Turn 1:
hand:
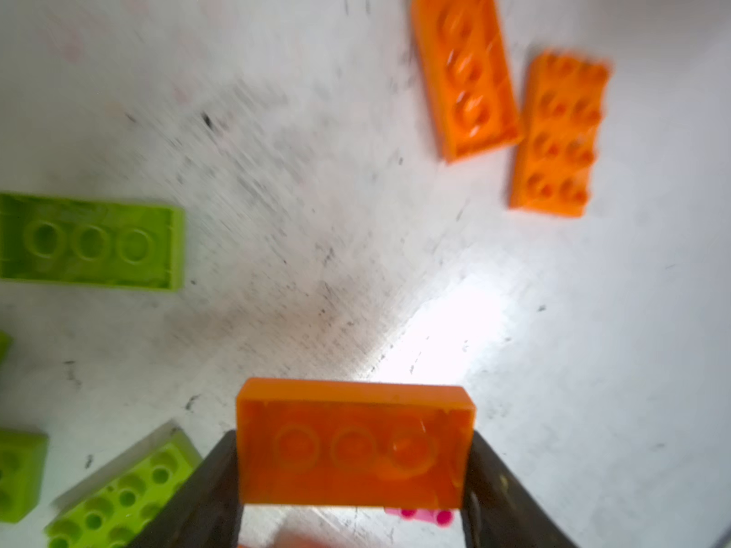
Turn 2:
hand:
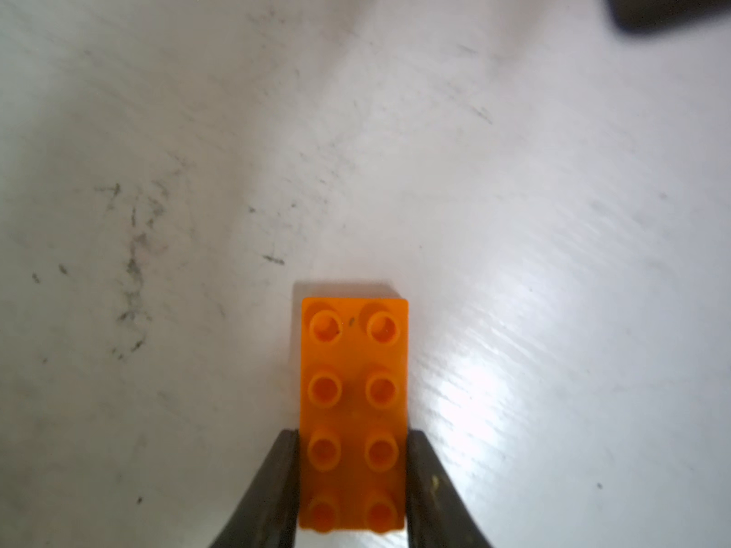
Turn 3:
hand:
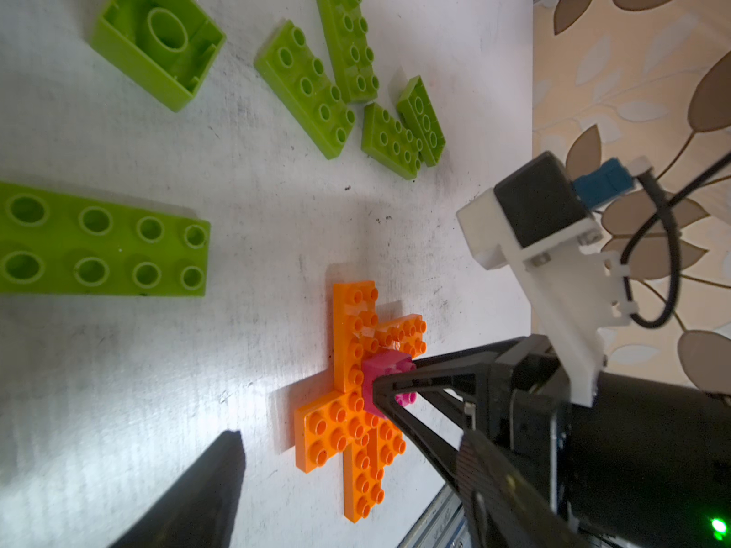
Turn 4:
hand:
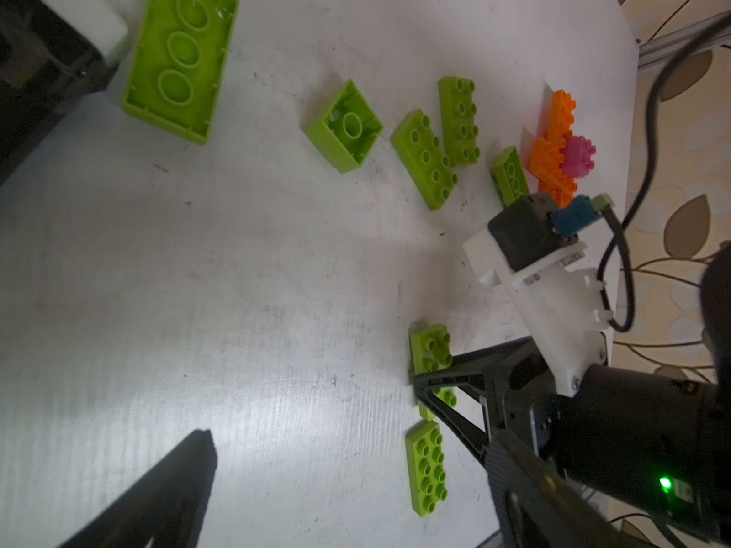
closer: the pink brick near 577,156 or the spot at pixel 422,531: the spot at pixel 422,531
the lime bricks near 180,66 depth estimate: 124 mm
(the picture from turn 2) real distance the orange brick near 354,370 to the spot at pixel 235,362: 39 mm
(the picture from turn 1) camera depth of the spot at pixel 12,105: 114 mm
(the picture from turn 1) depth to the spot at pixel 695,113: 159 mm
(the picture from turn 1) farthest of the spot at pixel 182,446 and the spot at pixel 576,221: the spot at pixel 576,221
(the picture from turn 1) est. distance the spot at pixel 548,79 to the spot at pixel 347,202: 101 mm
